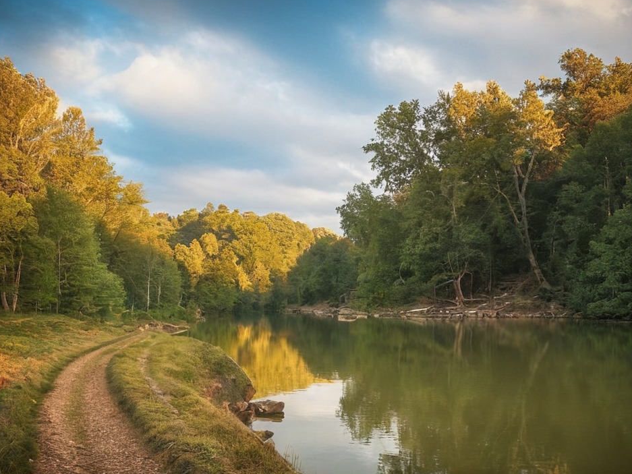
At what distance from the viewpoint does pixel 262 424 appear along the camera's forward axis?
1389 cm

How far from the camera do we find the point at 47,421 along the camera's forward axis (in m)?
10.1

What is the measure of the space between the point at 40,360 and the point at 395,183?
4867 cm

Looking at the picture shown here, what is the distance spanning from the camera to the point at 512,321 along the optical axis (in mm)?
43672

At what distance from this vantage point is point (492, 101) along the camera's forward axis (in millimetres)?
53098

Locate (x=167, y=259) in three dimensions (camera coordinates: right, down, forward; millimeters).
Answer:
(-17150, 2668, 58578)

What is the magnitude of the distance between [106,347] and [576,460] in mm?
19298

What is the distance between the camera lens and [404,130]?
189 ft

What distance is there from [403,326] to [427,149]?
23.6 metres

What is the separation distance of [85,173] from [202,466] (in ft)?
124

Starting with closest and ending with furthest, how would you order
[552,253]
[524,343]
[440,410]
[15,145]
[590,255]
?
1. [440,410]
2. [524,343]
3. [15,145]
4. [590,255]
5. [552,253]

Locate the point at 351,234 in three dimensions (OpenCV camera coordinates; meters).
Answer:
(4.56, -0.25, 65.13)

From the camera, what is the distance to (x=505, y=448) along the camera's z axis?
1079 centimetres

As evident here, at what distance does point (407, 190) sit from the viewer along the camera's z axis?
6152cm

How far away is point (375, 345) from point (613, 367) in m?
13.6

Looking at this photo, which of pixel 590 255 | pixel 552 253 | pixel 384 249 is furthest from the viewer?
pixel 384 249

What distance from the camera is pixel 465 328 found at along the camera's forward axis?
38.8 meters

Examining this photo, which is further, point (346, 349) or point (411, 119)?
point (411, 119)

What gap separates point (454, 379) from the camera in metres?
18.5

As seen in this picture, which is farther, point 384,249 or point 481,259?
point 384,249

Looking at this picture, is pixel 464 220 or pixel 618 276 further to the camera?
pixel 464 220

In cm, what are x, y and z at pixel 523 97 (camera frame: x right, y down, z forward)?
(2051, -1381, 4972)

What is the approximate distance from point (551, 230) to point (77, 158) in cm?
4302
